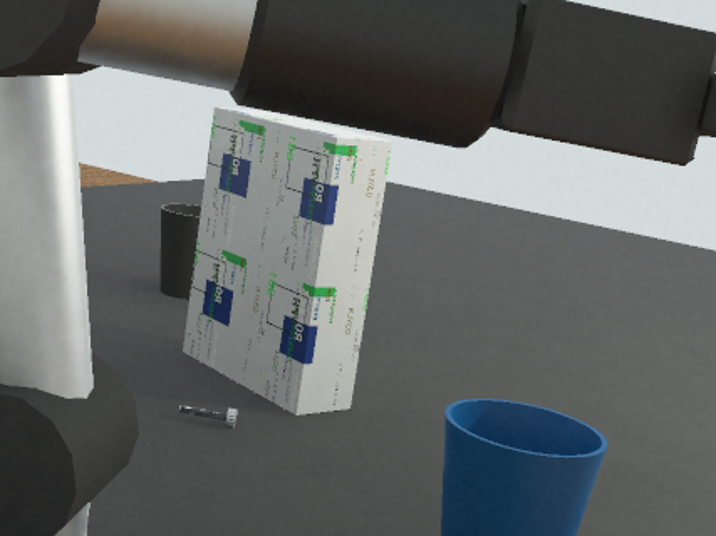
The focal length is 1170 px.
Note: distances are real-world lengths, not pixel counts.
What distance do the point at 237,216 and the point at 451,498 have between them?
15.66 inches

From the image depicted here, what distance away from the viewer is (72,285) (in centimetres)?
46.5

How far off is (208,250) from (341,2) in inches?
26.91

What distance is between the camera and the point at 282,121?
3.105 ft

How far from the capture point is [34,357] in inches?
17.95

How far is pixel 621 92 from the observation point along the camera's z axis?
360 millimetres

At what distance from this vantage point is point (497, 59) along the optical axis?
349 millimetres

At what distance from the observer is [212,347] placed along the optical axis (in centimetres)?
100.5

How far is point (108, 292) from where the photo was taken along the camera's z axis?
120.8cm

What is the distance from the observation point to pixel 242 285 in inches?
38.22

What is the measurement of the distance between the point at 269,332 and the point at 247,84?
0.61m

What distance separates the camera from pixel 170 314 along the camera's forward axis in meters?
1.16

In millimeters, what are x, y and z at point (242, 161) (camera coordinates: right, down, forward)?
(-96, -89, 968)

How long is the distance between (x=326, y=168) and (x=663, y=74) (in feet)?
1.77

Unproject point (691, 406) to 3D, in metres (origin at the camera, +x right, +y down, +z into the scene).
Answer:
(0.311, 0.129, 1.137)

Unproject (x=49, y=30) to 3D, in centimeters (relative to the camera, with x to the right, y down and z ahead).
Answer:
(-8.3, -6.4, 30.8)
